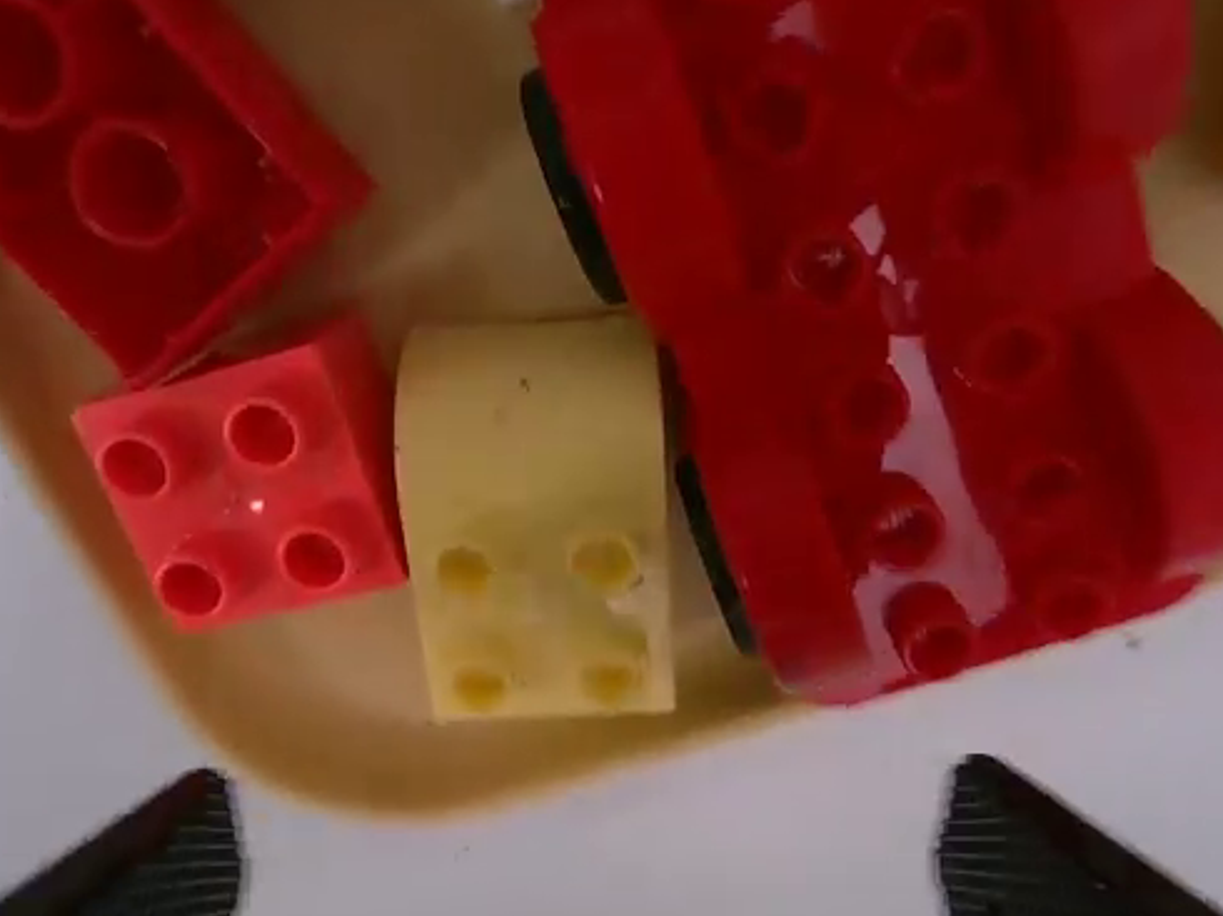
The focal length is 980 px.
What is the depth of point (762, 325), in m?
0.10
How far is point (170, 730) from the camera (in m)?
0.16
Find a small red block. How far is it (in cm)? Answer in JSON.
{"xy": [245, 472], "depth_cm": 12.2}
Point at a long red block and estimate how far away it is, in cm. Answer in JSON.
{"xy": [71, 93], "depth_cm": 10.3}
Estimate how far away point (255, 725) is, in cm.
15.6
